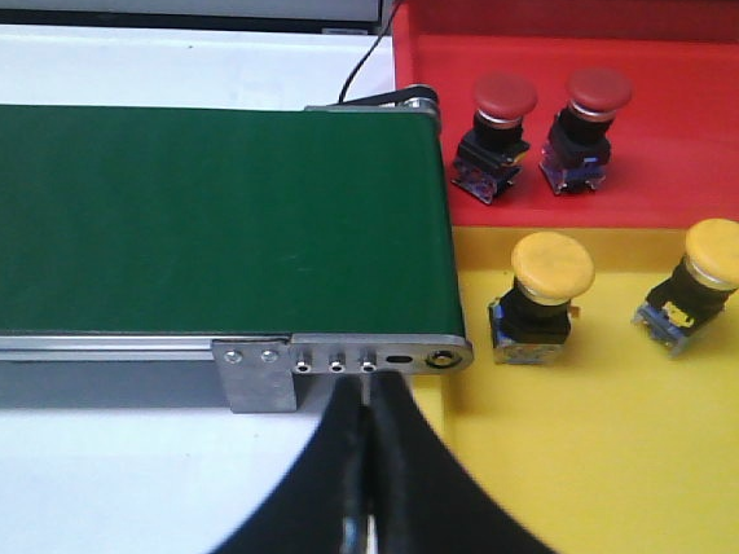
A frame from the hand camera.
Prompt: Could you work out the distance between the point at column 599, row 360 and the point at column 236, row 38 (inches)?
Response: roughly 15.2 in

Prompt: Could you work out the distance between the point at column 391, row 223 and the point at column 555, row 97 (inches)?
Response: roughly 9.6 in

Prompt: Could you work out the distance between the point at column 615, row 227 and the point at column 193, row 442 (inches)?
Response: roughly 10.2 in

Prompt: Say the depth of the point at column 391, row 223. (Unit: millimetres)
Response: Roughly 316 mm.

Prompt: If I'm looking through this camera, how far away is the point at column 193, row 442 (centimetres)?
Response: The camera is 32.2 cm from the point at column 193, row 442.

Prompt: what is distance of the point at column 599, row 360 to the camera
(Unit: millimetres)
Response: Its depth is about 350 mm.

